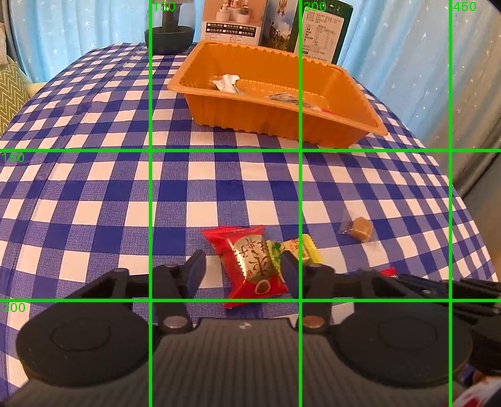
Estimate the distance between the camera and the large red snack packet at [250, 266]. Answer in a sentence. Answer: From the viewpoint of this photo, the large red snack packet at [250, 266] is 15 centimetres away.
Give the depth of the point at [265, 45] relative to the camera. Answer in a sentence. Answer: Along the camera's viewing axis, the point at [265, 45] is 49 centimetres out.
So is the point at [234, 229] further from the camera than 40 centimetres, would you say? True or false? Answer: False
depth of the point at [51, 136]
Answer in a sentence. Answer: The distance from the camera to the point at [51, 136] is 24 centimetres.
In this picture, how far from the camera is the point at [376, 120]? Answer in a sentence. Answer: From the viewpoint of this photo, the point at [376, 120] is 27 centimetres away.
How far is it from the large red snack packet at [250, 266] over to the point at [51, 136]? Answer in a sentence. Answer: The straight-line distance between the large red snack packet at [250, 266] and the point at [51, 136] is 32 centimetres.
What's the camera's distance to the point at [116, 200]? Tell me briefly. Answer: The point at [116, 200] sits 20 centimetres from the camera.
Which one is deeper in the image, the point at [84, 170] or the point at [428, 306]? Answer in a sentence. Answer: Between the point at [428, 306] and the point at [84, 170], the greater distance from the camera belongs to the point at [84, 170].
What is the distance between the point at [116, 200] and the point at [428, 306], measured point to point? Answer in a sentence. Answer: distance from the point at [116, 200] to the point at [428, 306] is roughly 24 centimetres
